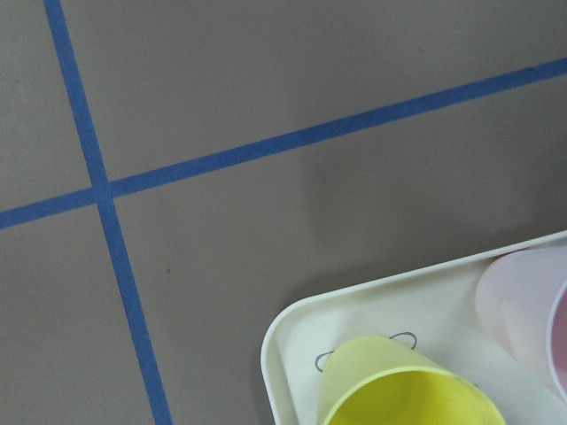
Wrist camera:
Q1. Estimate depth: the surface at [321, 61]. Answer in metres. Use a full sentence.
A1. The surface at [321, 61] sits 0.246 m from the camera.

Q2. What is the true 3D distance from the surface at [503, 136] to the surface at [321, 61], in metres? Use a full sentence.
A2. distance from the surface at [503, 136] to the surface at [321, 61] is roughly 0.117 m

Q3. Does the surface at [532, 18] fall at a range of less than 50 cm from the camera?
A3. Yep.

